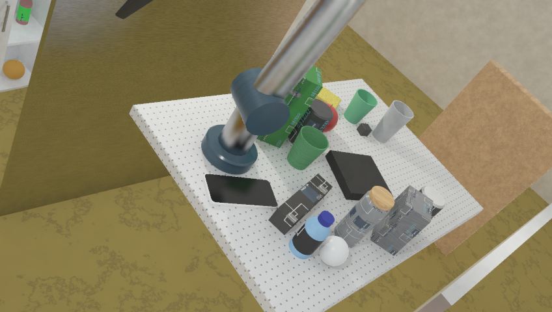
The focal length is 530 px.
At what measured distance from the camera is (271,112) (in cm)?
103.1

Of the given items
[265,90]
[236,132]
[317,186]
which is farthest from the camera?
[317,186]

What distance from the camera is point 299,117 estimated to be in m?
1.21

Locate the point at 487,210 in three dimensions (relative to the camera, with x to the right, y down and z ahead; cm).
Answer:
(104.9, 26.9, 264.1)

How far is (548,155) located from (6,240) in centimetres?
222.8

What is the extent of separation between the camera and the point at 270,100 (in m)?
1.01

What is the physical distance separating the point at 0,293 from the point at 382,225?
1164mm

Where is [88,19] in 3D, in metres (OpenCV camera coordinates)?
(-0.474, -0.347, 1.351)

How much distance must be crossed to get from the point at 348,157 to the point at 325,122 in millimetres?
137

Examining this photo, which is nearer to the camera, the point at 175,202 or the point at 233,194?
the point at 233,194

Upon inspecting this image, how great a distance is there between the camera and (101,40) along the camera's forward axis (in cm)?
143.3

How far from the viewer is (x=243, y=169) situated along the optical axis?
1.12 meters

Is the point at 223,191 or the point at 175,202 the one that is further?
the point at 175,202

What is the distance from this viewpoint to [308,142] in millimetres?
1268

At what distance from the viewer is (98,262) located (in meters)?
1.82

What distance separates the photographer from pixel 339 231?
1.14 metres

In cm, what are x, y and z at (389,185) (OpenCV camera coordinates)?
(29.8, 7.8, 140.0)

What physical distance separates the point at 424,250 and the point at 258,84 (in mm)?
2042

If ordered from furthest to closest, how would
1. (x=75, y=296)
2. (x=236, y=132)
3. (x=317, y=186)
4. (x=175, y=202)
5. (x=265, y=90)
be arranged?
(x=175, y=202) → (x=75, y=296) → (x=317, y=186) → (x=236, y=132) → (x=265, y=90)

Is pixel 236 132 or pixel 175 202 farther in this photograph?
pixel 175 202

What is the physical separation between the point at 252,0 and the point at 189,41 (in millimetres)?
243

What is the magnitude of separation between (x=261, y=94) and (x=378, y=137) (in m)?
0.60

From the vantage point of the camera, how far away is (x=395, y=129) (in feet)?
4.91
